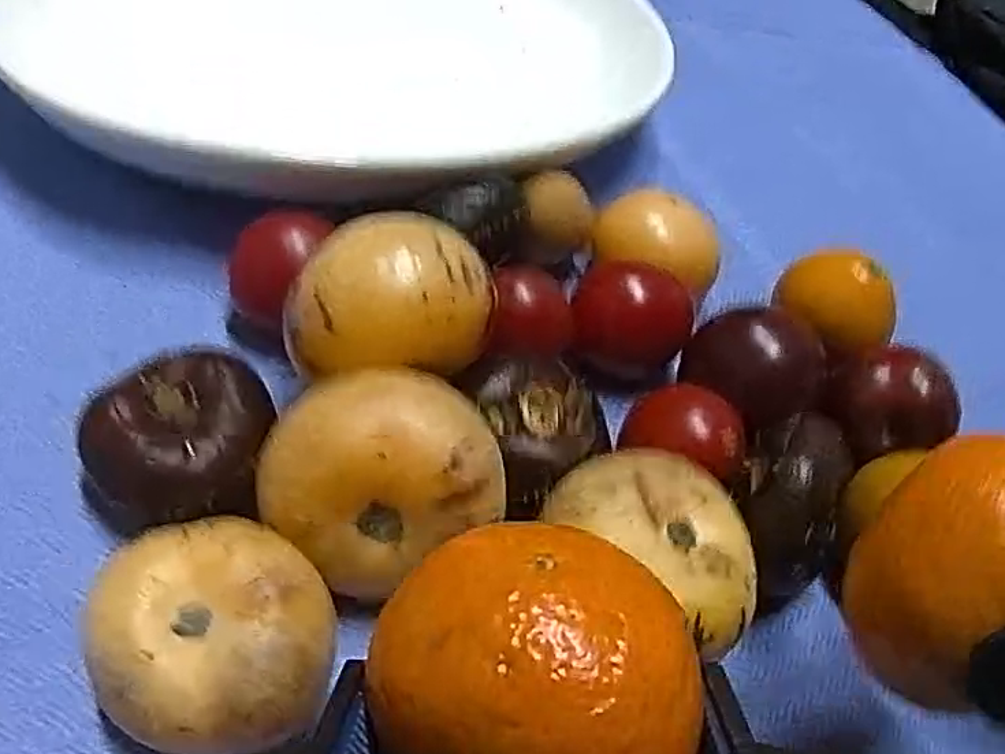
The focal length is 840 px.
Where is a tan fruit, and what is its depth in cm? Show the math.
Pixel: (650, 504)
Opposite edges: (587, 463), (753, 606)
Size in pixels = √((753 − 587)² + (606 − 463)²) = 219 px
True size ≈ 4.2 cm
Distance = focal length × true size / size in pixels = 840 × 4.2 / 219 = 16.1 cm
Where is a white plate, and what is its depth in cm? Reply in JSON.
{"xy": [330, 40], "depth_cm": 28.3}
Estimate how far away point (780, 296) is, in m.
0.24
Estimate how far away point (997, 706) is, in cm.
10.4
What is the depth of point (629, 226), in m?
0.23
